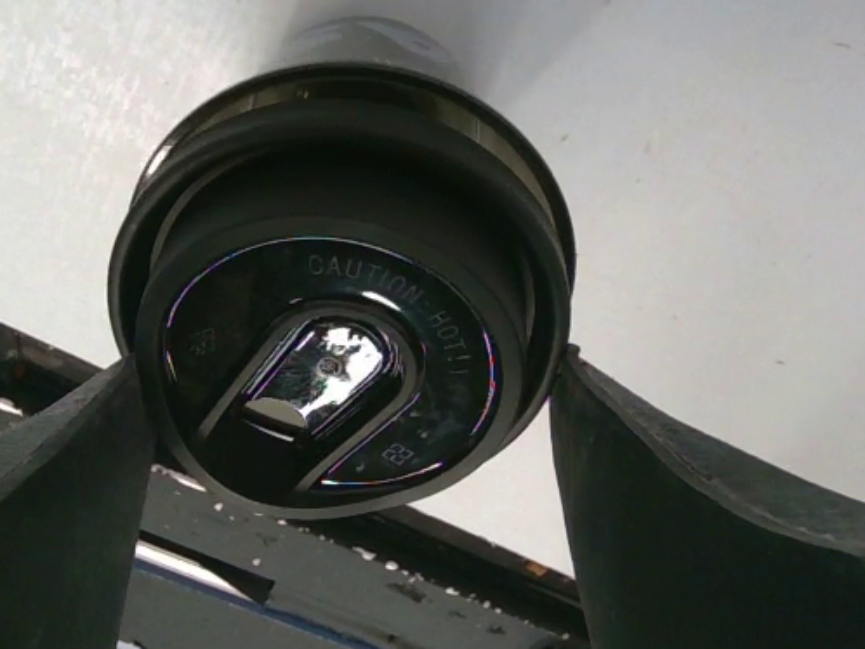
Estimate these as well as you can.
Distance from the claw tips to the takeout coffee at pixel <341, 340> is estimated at 0.8 inches.
